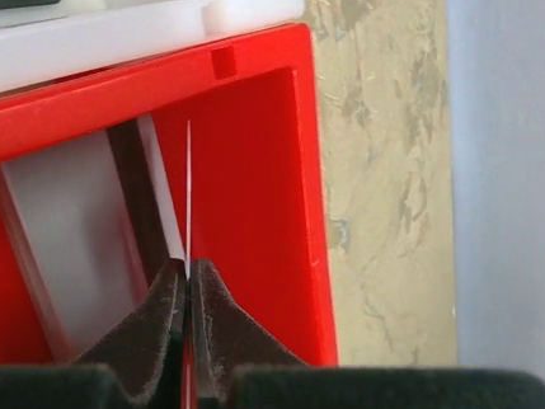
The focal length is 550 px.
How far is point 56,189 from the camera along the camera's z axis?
16.2 centimetres

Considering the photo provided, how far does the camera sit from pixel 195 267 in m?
0.132

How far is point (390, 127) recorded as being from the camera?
352mm

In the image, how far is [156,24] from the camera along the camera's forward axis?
0.376 ft

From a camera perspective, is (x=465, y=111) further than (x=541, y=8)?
Yes

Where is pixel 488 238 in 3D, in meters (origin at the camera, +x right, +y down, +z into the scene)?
(0.172, 0.027, 0.473)

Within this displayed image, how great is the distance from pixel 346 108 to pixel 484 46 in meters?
0.162

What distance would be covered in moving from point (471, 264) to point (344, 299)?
18.5cm

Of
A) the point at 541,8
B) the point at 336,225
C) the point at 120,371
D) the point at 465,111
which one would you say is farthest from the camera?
the point at 465,111

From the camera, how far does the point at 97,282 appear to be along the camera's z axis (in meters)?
0.177

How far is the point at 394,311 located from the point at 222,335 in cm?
31.9

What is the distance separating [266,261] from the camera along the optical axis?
0.594 ft

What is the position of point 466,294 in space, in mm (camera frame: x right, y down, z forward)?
(160, 75, 486)

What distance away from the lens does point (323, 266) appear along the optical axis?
174 mm

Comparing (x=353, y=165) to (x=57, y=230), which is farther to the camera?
(x=353, y=165)

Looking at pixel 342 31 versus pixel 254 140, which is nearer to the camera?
pixel 254 140

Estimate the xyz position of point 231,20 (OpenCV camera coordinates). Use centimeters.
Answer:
(-1.0, -4.3, 13.0)

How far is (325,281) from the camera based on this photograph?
0.579 feet

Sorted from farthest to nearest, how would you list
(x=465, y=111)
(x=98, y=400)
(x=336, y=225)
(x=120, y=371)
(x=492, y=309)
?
(x=492, y=309) > (x=465, y=111) > (x=336, y=225) > (x=120, y=371) > (x=98, y=400)

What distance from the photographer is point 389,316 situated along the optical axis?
1.276 feet

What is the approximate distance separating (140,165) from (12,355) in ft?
0.255

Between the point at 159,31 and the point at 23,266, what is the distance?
97 mm

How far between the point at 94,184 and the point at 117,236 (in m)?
0.020
